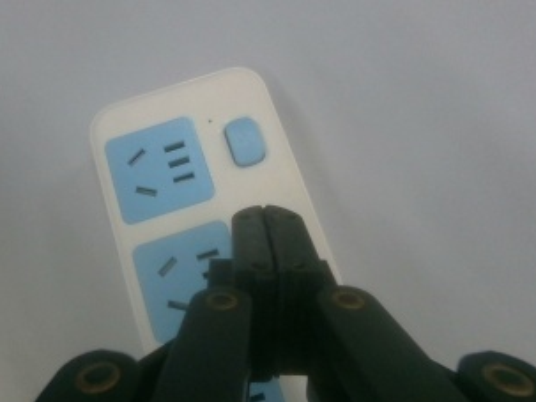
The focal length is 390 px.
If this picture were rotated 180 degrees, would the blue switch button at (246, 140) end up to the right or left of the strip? left
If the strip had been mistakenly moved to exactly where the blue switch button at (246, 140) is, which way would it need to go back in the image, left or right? left
